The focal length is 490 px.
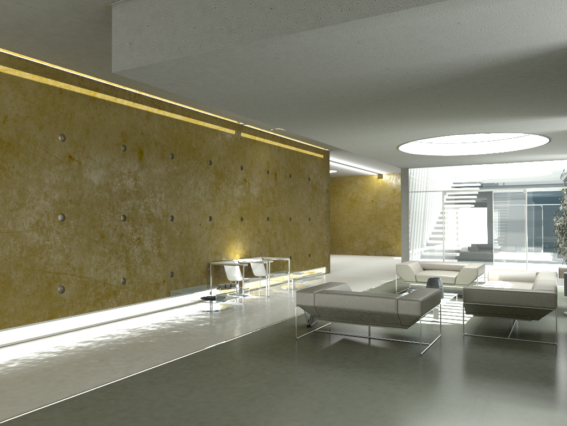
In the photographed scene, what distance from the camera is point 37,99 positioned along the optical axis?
5875 millimetres

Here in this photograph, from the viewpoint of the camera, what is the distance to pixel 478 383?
167 inches

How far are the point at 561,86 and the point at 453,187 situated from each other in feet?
22.7

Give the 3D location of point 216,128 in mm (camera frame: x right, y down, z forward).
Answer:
(-1218, -1531, 8961)

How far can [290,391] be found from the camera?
4.02 m

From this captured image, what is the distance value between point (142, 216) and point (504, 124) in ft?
17.4

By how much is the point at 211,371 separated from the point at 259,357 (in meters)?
0.64

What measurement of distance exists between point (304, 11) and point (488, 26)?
49.1 inches

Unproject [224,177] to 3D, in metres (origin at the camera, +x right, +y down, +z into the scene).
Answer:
(-1.10, -0.66, 9.15)

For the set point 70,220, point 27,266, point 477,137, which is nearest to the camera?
point 27,266

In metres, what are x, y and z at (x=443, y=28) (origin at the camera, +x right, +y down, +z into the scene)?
(1.09, -1.25, 3.34)

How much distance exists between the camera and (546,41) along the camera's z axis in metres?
3.58

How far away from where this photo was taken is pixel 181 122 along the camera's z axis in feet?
26.7

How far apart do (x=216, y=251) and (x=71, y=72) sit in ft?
12.9

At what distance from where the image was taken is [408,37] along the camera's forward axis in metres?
3.51

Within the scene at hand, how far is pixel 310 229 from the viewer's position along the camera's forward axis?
12326 millimetres

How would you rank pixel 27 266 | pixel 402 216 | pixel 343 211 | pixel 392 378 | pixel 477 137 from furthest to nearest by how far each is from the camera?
pixel 343 211 > pixel 402 216 > pixel 477 137 > pixel 27 266 > pixel 392 378

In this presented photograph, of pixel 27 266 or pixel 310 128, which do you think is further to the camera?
pixel 310 128

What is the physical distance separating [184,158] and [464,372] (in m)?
5.48

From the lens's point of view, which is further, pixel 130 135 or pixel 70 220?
pixel 130 135

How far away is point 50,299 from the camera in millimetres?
5994

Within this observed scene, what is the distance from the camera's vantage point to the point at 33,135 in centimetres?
583

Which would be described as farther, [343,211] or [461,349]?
[343,211]
